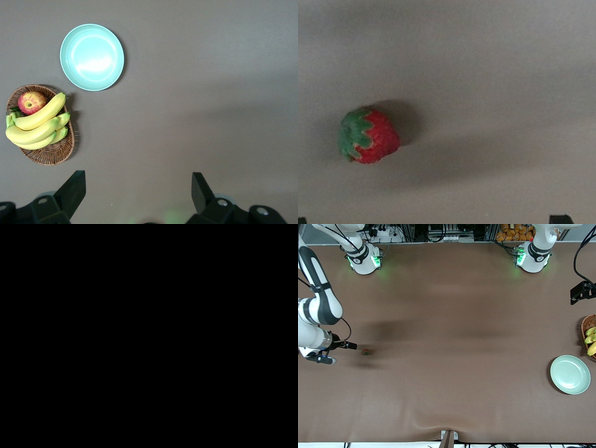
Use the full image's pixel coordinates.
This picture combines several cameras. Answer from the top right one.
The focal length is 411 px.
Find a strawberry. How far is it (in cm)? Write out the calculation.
Pixel: (369, 134)
Opposite edges: (350, 110), (379, 160)
Size in the image = √((379 - 350)² + (160 - 110)²) = 58 px
Actual size ≈ 3.3 cm
Depth = focal length × actual size / size in the image = 411 × 3.3 / 58 = 23.4 cm
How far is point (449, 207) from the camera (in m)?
0.265
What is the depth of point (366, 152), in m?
0.224
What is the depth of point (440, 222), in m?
0.268
